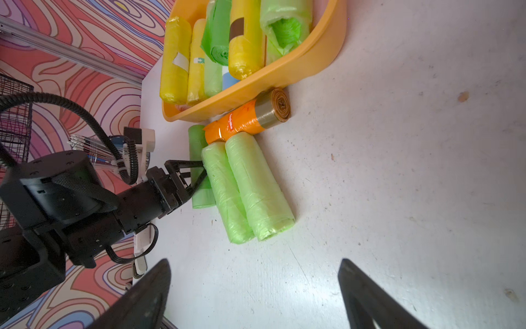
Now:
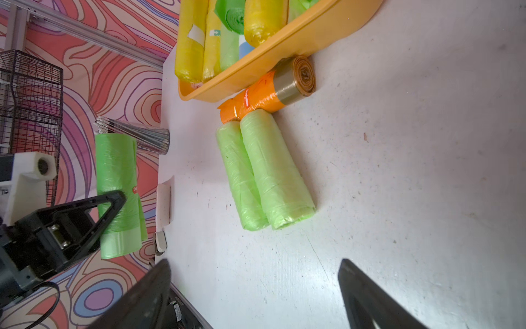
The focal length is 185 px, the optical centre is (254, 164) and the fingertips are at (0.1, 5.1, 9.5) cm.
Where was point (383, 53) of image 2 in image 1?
[342, 90]
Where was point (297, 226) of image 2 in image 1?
[279, 236]
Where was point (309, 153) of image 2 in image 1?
[288, 171]
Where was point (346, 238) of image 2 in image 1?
[322, 244]
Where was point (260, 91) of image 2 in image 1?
[242, 116]
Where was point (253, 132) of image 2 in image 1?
[237, 153]
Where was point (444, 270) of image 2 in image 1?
[396, 263]
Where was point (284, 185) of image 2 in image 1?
[267, 200]
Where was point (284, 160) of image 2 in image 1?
[266, 178]
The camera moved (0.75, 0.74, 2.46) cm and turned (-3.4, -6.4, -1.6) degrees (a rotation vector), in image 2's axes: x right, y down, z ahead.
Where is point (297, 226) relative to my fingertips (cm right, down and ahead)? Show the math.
Match in image 1: (279, 236)
Lens distortion: small
Corrected for the turn = (279, 236) rotated by (3.4, 6.4, 1.6) degrees = (298, 226)
Parallax in x = 298 - 297 = 1 px, too small to triangulate
Estimated depth ≈ 23.2 cm
Right of the camera ≈ 5.4 cm
Down from the camera ≈ 7.3 cm
From the fingertips = (right, down, depth) - fingertips = (5.4, 7.3, 23.2) - (0.1, 5.1, 9.5) = (5.3, 2.2, 13.7) cm
Would the fingertips close on that exact spot? no
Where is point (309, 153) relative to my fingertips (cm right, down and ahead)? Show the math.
Match in image 1: (288, 171)
Lens distortion: small
Corrected for the turn = (288, 171) rotated by (3.4, 6.4, 1.6) degrees = (310, 161)
Parallax in y = 161 - 153 = 8 px, too small to triangulate
Estimated depth ≈ 22.5 cm
Right of the camera ≈ 6.8 cm
Down from the camera ≈ -1.2 cm
From the fingertips = (right, down, depth) - fingertips = (6.8, -1.2, 22.5) - (0.1, 5.1, 9.5) = (6.7, -6.3, 13.0) cm
Would the fingertips close on that exact spot? no
